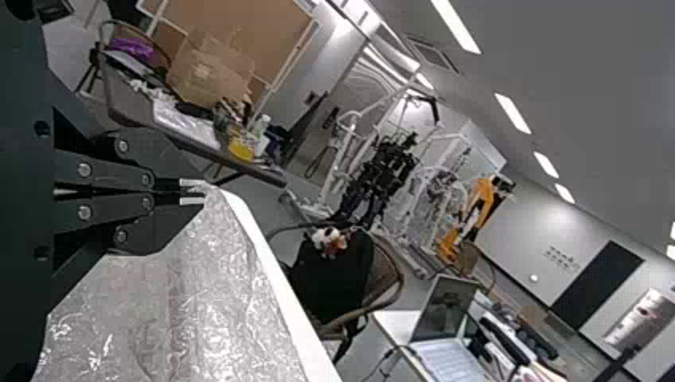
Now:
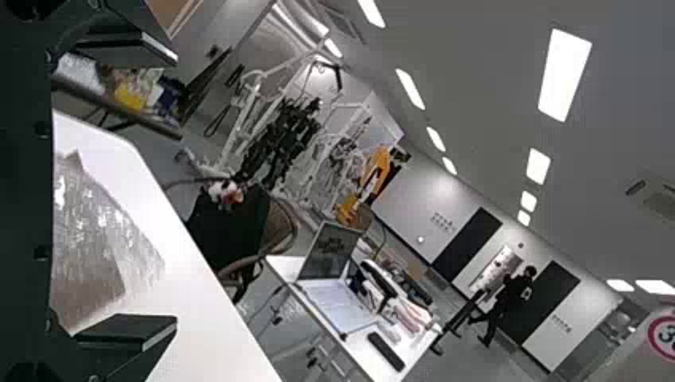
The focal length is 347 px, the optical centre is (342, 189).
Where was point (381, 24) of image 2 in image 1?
[476, 51]
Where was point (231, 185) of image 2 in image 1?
[334, 231]
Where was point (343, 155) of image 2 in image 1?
[442, 188]
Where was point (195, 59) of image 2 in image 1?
[295, 107]
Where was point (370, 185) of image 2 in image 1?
[471, 218]
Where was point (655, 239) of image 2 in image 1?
out of view
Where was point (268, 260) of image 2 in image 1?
[375, 315]
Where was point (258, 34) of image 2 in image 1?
[351, 76]
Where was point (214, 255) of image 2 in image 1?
[315, 306]
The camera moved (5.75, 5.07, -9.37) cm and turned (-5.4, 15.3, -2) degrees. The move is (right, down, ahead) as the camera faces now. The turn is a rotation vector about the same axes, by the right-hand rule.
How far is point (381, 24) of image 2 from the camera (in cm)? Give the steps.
Same point in image 1: (476, 51)
Lens distortion: small
With the camera's turn undone = (476, 51) rotated by (5.4, -15.3, 2) degrees = (386, 25)
Parallax in x = 386 - 381 = 5 px, too small to triangulate
Depth by eye ≈ 444.1 cm
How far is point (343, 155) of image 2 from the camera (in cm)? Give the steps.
Same point in image 1: (442, 188)
Lens distortion: small
With the camera's turn undone = (442, 188) rotated by (5.4, -15.3, 2) degrees = (347, 157)
Parallax in x = 347 - 343 = 4 px, too small to triangulate
Depth by eye ≈ 435.5 cm
